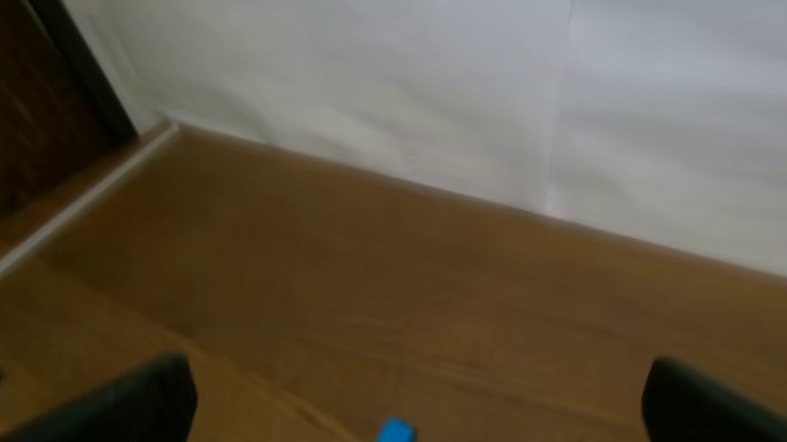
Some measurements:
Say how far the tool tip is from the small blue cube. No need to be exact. Looks like 37 cm.
